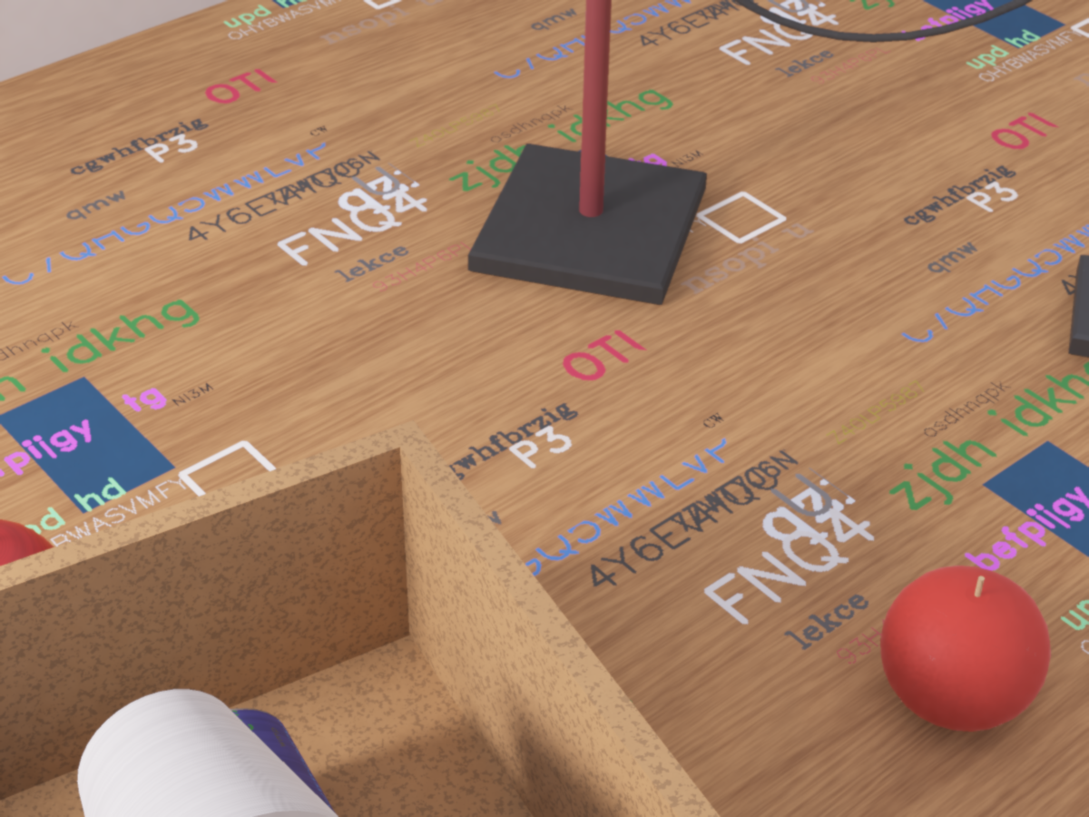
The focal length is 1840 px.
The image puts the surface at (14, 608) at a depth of 72 cm.
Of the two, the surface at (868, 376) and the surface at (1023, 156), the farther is the surface at (1023, 156).
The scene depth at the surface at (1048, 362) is 101 cm.
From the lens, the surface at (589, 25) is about 100 cm away.
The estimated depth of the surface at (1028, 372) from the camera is 100 cm.
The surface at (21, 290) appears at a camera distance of 105 cm.
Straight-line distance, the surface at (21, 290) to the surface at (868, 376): 48 cm.
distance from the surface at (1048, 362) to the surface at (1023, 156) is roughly 21 cm
